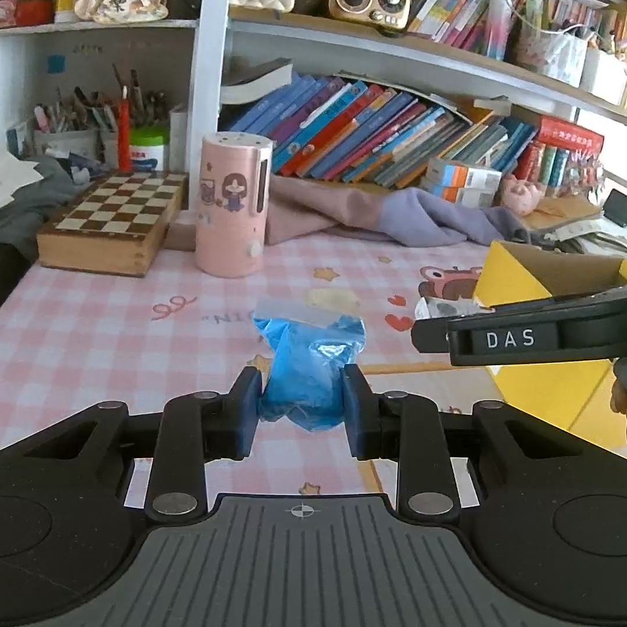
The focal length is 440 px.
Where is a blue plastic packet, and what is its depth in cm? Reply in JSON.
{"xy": [310, 340], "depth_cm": 15.0}
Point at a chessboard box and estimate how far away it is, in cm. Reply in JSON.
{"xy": [73, 245], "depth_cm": 48.1}
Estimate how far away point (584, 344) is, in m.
0.13
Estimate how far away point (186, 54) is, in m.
0.84
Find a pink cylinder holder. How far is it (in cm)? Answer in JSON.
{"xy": [236, 161], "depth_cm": 46.9}
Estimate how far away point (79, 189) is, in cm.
61.0
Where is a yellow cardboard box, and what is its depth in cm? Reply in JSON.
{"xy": [554, 393], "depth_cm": 32.7}
